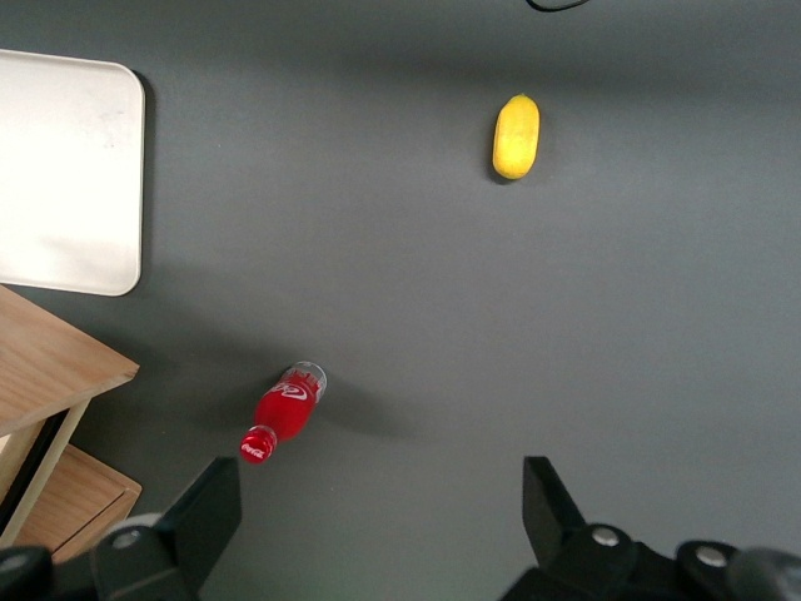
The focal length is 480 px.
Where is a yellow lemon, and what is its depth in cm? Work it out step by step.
Location: (516, 138)
Opposite edges: (512, 180), (520, 94)
Span in pixels = √((520 - 512)² + (180 - 94)²) = 86 px
Actual span ≈ 9.1 cm
Depth = focal length · actual span / span in pixels = 480 · 9.1 / 86 = 50.8 cm
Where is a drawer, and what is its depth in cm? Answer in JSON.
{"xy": [51, 363], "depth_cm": 36.5}
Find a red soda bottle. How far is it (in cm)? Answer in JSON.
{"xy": [285, 408], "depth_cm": 47.9}
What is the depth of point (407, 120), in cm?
55.5
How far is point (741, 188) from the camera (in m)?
0.564
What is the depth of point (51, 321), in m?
0.417
